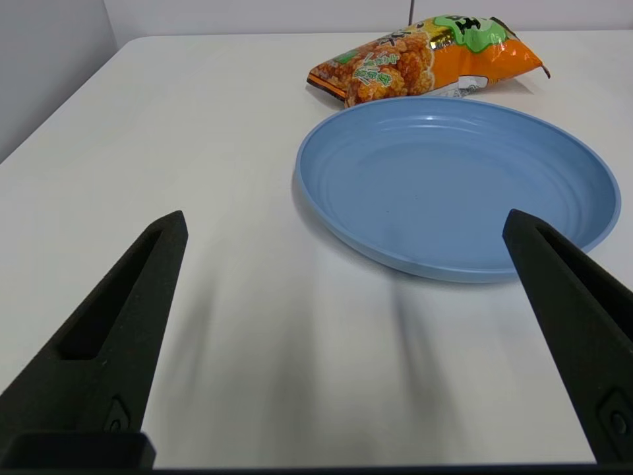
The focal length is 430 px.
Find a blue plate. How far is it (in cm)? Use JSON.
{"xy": [457, 179], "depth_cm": 29.4}
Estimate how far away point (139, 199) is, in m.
0.289
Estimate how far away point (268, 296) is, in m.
0.222
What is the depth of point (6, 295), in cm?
22.6
